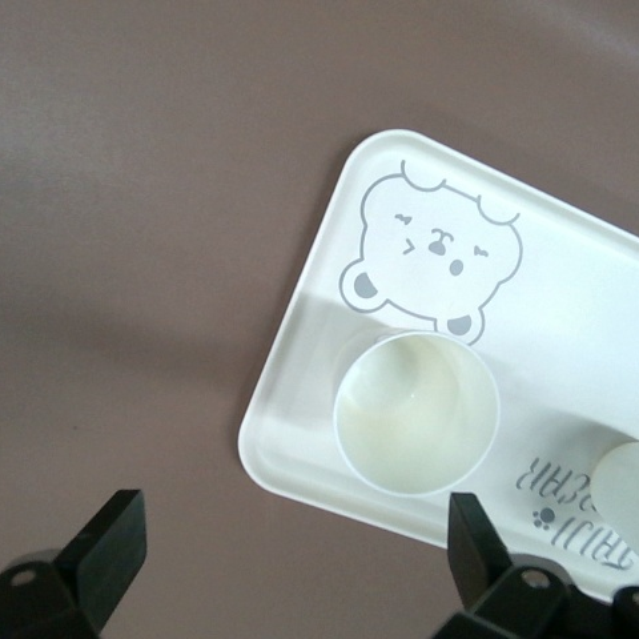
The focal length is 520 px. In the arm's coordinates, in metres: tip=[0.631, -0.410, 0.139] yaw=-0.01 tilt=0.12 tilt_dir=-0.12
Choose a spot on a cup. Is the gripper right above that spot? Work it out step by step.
Cup: pixel (418, 398)
Where the gripper would land: (283, 408)
Gap right in the image: about 0.080 m
Gap up in the image: about 0.002 m
Image right, in the arm's axes = (cos(yaw), sin(yaw)) = (cos(-0.01), sin(-0.01)) = (1.000, -0.010)
Image up, in the arm's axes = (-sin(yaw), cos(yaw)) = (0.010, 1.000)
Move = gap right * image right + gap up * image up = 0.080 * (1.000, -0.010) + 0.002 * (0.010, 1.000) = (0.080, 0.001) m
New position = tip + move = (0.631, -0.410) + (0.080, 0.001) = (0.711, -0.409) m
Length of the move = sqrt(0.080^2 + 0.001^2) = 0.080 m
Lined up (within 0.02 m)? 0.080 >= 0.02, so no
